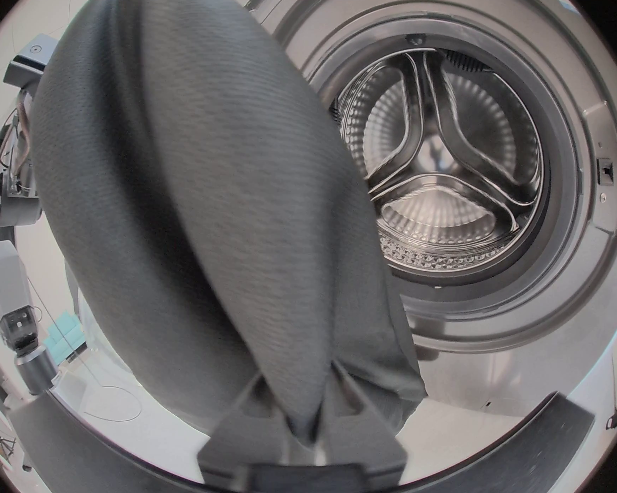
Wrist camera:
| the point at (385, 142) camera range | 40.0cm. |
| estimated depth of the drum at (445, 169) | 33.9cm. |
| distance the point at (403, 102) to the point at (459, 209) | 27.9cm. |
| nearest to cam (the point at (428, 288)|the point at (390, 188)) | The point at (428, 288). |
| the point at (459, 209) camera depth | 37.1cm. |
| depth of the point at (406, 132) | 34.8cm. |
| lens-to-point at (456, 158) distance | 31.2cm. |
